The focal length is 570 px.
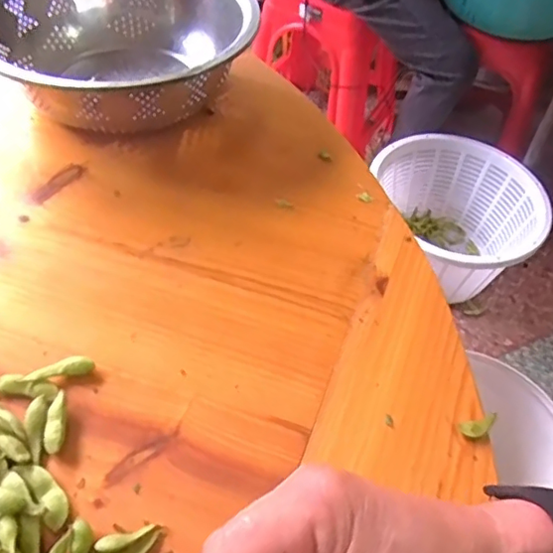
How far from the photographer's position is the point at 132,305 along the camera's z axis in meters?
0.392

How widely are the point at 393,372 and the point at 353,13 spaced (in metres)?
1.108

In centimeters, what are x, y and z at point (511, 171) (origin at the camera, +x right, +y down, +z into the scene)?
(56.3, -25.2, 134.0)

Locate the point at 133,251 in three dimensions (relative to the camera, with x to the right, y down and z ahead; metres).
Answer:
(-0.103, -0.018, 0.421)

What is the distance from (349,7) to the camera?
1255 mm

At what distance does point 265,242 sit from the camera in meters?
0.436

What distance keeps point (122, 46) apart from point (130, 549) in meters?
0.476

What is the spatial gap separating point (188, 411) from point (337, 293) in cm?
13.2

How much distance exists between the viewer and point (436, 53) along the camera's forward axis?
4.130 feet

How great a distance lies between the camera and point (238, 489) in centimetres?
32.1

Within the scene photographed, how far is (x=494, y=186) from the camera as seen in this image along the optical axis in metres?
1.393

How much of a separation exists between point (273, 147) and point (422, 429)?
281 millimetres

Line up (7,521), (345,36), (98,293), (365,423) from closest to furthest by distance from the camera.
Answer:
1. (7,521)
2. (365,423)
3. (98,293)
4. (345,36)

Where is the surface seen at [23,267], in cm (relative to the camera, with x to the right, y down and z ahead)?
(-17.6, -0.7, 40.8)

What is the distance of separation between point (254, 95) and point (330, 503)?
419 mm

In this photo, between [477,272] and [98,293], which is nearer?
[98,293]

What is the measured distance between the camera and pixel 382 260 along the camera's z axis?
0.427 meters

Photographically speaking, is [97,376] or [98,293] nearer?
[97,376]

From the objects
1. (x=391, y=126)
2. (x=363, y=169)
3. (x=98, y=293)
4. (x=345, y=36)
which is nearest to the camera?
(x=98, y=293)

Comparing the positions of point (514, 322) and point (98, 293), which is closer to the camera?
point (98, 293)

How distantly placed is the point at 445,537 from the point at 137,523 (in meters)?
0.162

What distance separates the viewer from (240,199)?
0.465 m

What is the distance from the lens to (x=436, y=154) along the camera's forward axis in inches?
53.60
